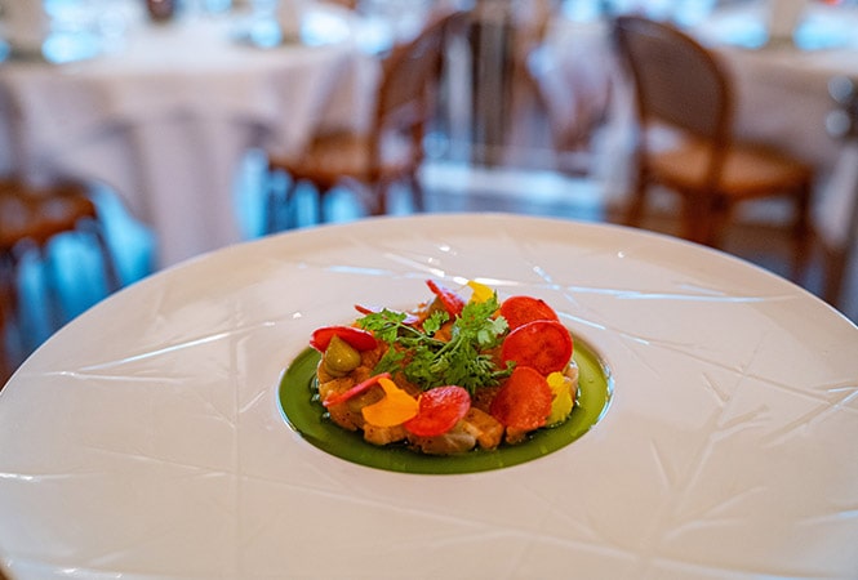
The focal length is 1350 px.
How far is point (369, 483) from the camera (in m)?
1.510
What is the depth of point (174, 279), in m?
1.959
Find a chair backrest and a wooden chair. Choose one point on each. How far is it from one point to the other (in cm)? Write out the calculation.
Chair backrest: at (413, 79), depth ≈ 357.7 cm
Wooden chair: at (703, 137), depth ≈ 346.4 cm
Difference across the image ≈ 76.3 cm
Depth difference = 357.7 − 346.4 = 11.3 cm
Distance = √(difference across the image² + depth difference²) = √(76.3² + 11.3²) = 77.1 cm
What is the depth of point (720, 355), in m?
1.736
